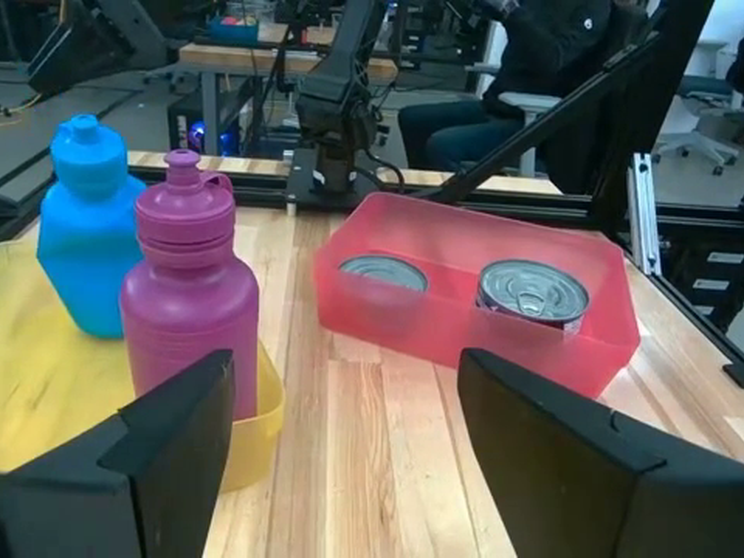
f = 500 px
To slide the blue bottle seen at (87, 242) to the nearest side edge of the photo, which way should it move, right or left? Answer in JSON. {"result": "left"}
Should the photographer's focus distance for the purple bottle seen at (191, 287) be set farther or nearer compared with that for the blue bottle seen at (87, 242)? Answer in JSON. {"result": "nearer"}
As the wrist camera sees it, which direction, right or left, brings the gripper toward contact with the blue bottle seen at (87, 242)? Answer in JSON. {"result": "left"}
